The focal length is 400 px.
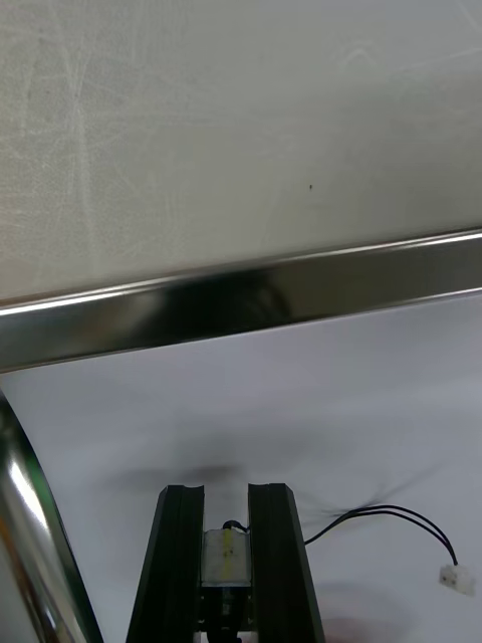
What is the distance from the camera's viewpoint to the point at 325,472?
11.4 cm

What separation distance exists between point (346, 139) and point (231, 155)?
1.06 inches

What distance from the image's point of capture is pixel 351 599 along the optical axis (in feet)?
0.432

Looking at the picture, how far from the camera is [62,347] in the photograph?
0.067 m

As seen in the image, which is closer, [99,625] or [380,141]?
[380,141]

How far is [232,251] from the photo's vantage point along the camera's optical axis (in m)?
0.096

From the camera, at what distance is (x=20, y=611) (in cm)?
10.5

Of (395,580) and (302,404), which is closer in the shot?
(302,404)

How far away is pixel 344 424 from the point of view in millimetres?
110

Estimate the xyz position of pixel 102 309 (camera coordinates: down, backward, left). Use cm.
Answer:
(0.0, -6.6, 2.1)

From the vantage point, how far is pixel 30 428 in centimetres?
10.0

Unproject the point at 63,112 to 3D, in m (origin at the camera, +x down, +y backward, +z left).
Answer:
(-0.043, -0.084, 0.036)

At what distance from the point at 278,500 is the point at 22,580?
0.073m

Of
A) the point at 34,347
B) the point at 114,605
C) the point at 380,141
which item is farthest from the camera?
the point at 114,605

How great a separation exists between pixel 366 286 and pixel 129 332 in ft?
0.137

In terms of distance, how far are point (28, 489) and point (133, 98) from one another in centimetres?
10.0

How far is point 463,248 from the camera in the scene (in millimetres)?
69

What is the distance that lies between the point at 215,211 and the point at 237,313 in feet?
0.113

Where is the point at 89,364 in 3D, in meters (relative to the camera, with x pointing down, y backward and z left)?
(0.013, -0.097, 0.035)

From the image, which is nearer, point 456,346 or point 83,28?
point 83,28

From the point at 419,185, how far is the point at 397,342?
0.129 feet

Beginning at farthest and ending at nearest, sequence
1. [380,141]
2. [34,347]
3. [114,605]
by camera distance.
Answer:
[114,605] → [380,141] → [34,347]

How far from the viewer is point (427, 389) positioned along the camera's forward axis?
0.109 metres
